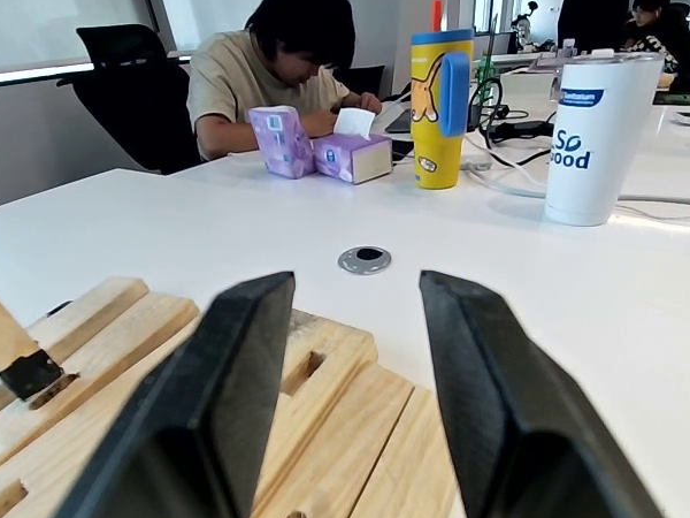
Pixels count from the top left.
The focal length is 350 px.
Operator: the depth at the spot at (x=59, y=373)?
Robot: That's 0.219 meters.
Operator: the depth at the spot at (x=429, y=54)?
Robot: That's 0.465 meters.
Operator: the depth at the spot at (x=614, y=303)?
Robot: That's 0.283 meters.
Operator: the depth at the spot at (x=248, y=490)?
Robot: That's 0.070 meters.
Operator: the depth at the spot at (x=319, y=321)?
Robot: That's 0.256 meters.
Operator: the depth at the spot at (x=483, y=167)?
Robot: That's 0.606 meters.
